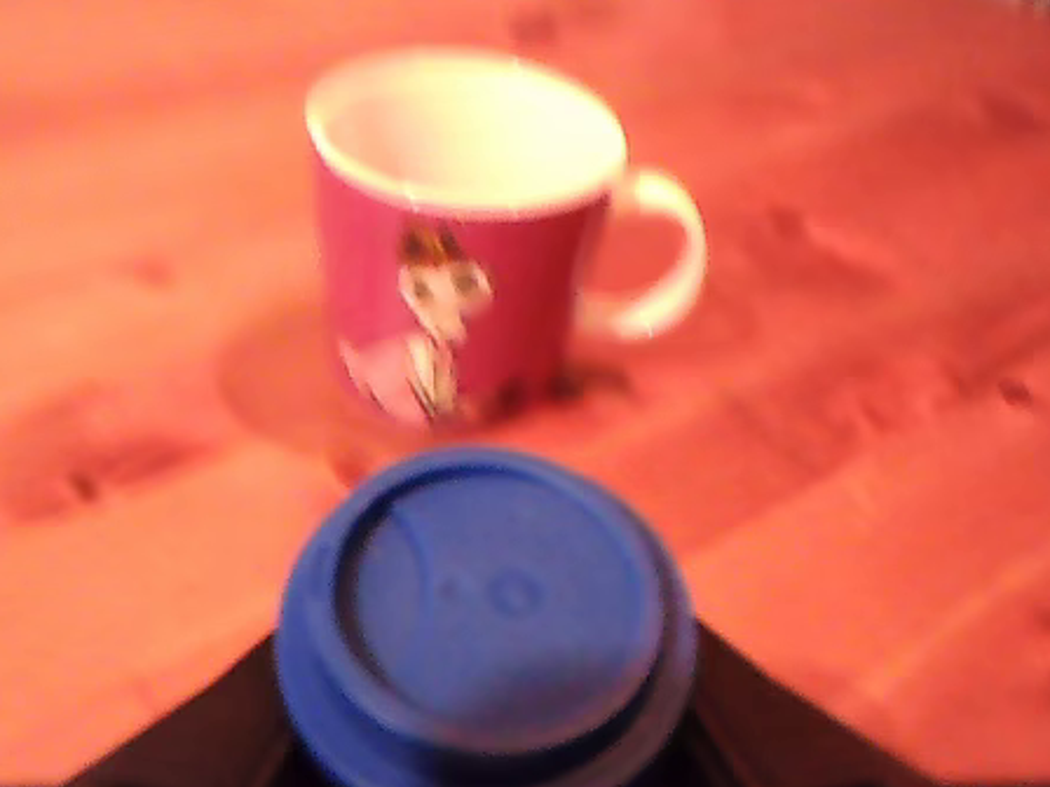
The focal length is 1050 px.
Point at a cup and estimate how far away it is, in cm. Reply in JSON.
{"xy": [472, 174], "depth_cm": 31.6}
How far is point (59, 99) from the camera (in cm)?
43.8
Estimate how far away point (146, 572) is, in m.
0.253
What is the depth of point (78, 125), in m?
0.421
